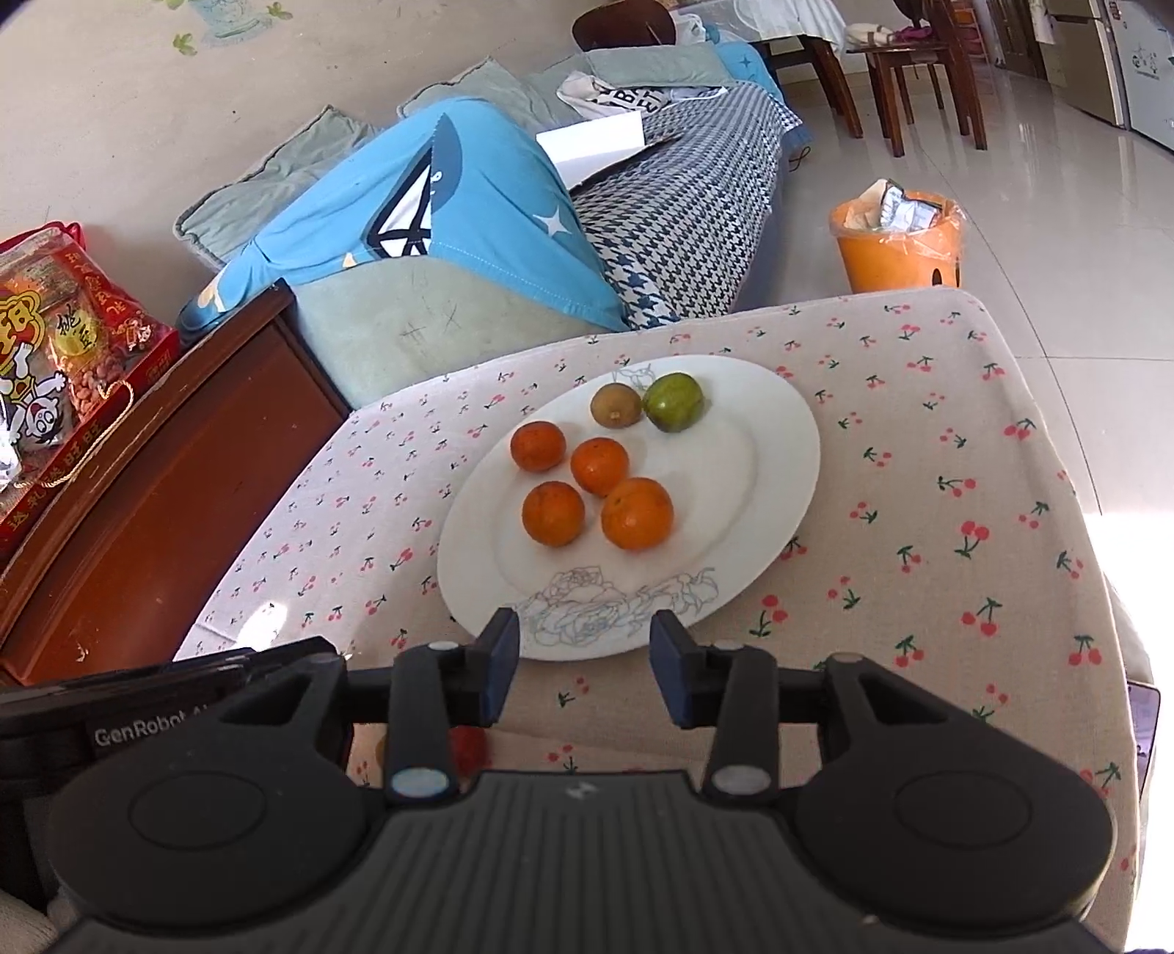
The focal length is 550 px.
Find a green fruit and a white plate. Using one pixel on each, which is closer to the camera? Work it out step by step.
Green fruit: pixel (674, 402), depth ≈ 28.3 cm
White plate: pixel (735, 475), depth ≈ 25.1 cm
Comparison: 25.1 < 28.3
Closer to the camera: white plate
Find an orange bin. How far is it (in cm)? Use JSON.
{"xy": [878, 260], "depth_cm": 58.1}
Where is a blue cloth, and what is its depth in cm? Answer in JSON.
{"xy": [454, 183], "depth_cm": 34.7}
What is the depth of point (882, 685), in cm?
7.4
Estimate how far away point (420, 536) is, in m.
0.339
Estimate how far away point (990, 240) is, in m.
0.860
